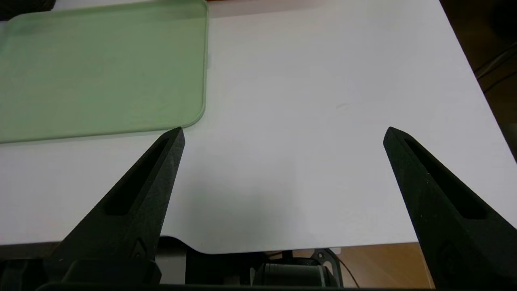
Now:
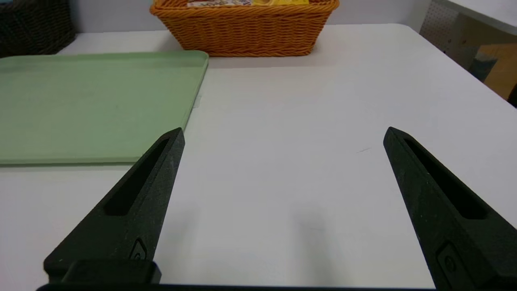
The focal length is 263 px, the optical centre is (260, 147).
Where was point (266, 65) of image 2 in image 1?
[262, 10]
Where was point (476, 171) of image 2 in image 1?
[413, 121]
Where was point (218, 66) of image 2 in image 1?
[218, 14]
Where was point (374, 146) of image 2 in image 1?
[347, 102]
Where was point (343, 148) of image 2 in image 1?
[324, 105]
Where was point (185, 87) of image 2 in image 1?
[194, 46]
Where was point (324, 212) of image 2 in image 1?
[308, 158]
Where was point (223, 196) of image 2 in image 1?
[243, 150]
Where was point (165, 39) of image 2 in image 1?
out of view
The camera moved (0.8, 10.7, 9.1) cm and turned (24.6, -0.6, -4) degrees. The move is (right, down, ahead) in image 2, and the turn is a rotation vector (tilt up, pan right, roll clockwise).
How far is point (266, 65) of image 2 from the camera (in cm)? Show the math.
In image 1: (262, 10)
Lens distortion: small
Corrected for the turn = (262, 10) rotated by (-24.6, 0.6, 4) degrees = (269, 134)
Shift in y = 134 − 65 = 69 px
Pixels from centre = 134 − 147 = -13 px
Depth = (focal length × move down − pixels from centre × move ahead) ÷ shift = (263 × 10.7 − (-13) × 9.1) ÷ 69 = (2814.1 − (-118.3)) ÷ 69 = 2932.4 ÷ 69 = 42.5 cm
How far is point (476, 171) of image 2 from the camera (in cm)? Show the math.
In image 1: (413, 121)
Lens distortion: small
Corrected for the turn = (413, 121) rotated by (-24.6, 0.6, 4) degrees = (424, 249)
Shift in y = 249 − 171 = 78 px
Pixels from centre = 249 − 147 = 102 px
Depth = (focal length × move down − pixels from centre × move ahead) ÷ shift = (263 × 10.7 − 102 × 9.1) ÷ 78 = (2814.1 − 928.2) ÷ 78 = 1885.9 ÷ 78 = 24.2 cm
